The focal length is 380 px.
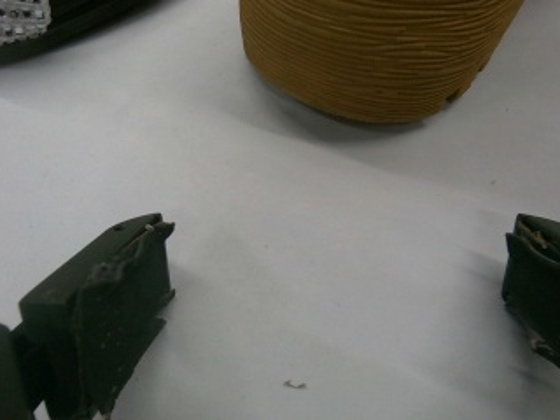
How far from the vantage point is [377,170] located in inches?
4.65

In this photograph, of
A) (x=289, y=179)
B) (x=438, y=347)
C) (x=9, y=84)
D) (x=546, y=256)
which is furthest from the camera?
(x=9, y=84)

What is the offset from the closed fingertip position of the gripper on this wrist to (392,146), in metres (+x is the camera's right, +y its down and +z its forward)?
(0.022, -0.027, 0.011)

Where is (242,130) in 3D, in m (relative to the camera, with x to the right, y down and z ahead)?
(-0.012, -0.027, 0.129)

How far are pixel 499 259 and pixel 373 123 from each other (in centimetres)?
5.8

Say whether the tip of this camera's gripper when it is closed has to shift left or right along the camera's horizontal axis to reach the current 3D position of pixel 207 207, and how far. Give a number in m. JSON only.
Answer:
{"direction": "left", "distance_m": 0.037}

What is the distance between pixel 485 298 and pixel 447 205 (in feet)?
0.094

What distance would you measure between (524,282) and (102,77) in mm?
150

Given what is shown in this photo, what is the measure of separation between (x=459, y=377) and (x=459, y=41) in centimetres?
8.5

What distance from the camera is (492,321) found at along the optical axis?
93 millimetres

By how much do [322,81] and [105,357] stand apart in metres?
0.089

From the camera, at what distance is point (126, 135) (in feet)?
0.428

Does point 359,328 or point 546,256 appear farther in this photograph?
point 359,328

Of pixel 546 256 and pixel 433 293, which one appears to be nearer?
pixel 546 256

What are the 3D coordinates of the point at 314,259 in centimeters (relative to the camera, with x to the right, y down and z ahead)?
(1.0, 1.4, 10.5)

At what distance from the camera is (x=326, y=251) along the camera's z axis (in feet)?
0.346

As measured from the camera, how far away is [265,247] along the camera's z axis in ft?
0.352

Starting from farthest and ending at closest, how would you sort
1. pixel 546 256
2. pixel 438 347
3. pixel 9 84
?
pixel 9 84
pixel 438 347
pixel 546 256

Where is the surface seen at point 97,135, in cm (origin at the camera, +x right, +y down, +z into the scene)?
(-6.1, -2.5, 13.1)

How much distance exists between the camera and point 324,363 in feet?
0.299

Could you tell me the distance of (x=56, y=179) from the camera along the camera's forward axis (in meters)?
0.123

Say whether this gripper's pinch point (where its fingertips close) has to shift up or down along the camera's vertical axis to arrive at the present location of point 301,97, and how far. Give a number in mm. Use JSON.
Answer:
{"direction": "up", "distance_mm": 43}

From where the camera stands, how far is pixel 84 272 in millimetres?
63

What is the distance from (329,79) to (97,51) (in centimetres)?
10.0

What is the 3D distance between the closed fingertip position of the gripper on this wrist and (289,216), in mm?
13

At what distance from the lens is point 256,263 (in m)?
0.105

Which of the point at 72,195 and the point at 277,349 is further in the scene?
the point at 72,195
